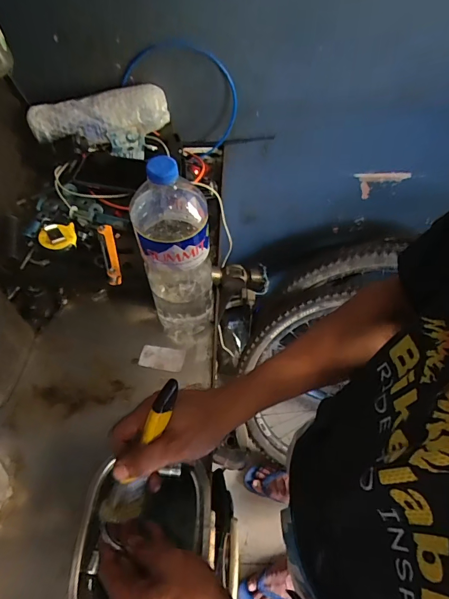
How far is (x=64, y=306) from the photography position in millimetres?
663

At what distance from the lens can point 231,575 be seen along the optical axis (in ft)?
2.38

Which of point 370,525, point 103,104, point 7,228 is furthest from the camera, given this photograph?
point 103,104

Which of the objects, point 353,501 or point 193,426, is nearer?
point 353,501

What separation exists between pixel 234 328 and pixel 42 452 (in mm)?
811

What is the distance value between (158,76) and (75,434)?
2.235 ft

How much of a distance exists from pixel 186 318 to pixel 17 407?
0.909 feet

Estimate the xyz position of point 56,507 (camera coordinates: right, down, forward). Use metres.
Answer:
(-0.224, 0.277, 0.522)

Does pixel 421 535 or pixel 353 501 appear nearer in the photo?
pixel 421 535

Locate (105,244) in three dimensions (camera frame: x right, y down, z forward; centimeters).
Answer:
(-19.3, -8.8, 63.3)

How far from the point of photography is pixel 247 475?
1.28 meters

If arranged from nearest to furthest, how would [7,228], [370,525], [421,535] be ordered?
[421,535], [370,525], [7,228]

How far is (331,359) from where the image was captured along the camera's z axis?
0.41m

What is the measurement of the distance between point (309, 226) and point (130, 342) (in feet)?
2.16

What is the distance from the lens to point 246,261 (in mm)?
1200

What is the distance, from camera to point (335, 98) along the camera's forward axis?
30.44 inches

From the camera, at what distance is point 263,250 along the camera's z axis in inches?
45.93

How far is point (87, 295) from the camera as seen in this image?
67.6 cm

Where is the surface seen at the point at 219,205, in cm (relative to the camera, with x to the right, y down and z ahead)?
(-1.0, -18.2, 75.5)

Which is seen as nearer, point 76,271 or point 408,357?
point 408,357

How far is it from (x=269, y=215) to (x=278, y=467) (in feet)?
2.65

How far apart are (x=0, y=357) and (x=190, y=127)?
66.5 cm

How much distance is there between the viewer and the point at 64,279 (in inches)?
26.15
